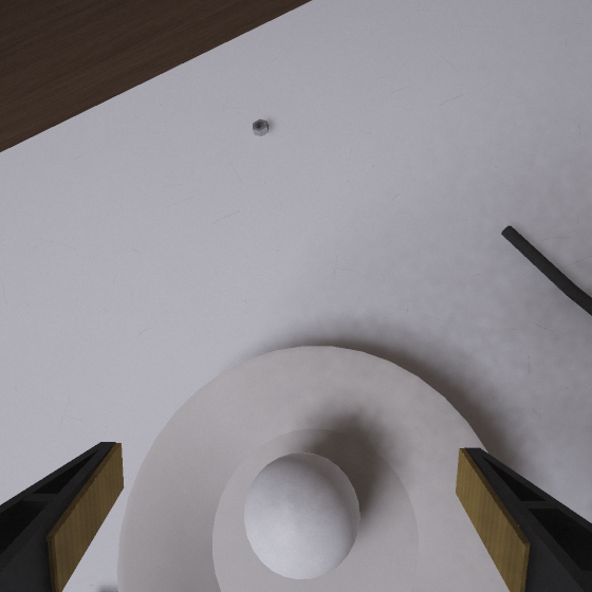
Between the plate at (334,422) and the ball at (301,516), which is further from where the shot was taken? The plate
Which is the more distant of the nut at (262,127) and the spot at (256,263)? The nut at (262,127)
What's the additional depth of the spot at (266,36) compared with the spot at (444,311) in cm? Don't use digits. Thirteen centimetres
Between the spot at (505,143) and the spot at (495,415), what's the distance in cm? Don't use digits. Sixteen centimetres
